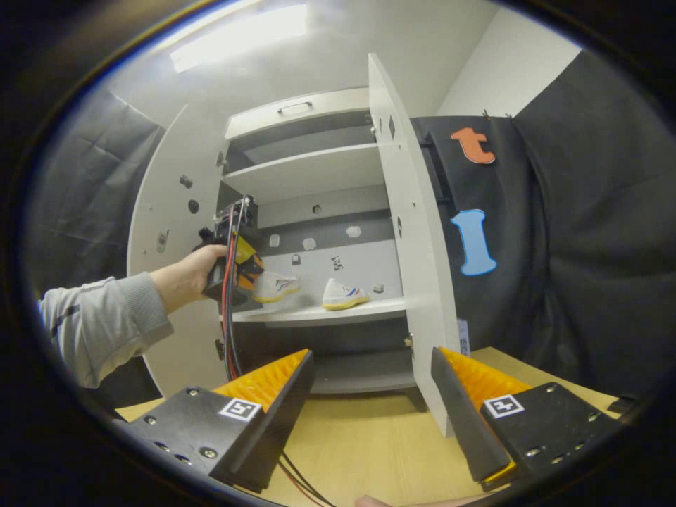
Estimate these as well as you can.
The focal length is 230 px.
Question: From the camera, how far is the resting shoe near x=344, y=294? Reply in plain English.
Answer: The resting shoe near x=344, y=294 has a depth from the camera of 49.6 centimetres.

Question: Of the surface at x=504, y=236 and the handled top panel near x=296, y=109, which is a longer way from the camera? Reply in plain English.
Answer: Between the surface at x=504, y=236 and the handled top panel near x=296, y=109, the more distant from the lens is the surface at x=504, y=236.

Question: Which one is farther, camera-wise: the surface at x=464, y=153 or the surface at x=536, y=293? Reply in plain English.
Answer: Of the surface at x=464, y=153 and the surface at x=536, y=293, the one with the larger depth is the surface at x=464, y=153.

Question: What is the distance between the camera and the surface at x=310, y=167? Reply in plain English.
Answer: The distance between the lens and the surface at x=310, y=167 is 66.0 centimetres.

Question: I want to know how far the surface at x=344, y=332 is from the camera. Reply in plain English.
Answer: From where the picture was taken, the surface at x=344, y=332 is about 74.4 centimetres away.

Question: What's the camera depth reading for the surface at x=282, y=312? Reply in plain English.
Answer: The surface at x=282, y=312 has a depth from the camera of 55.5 centimetres.

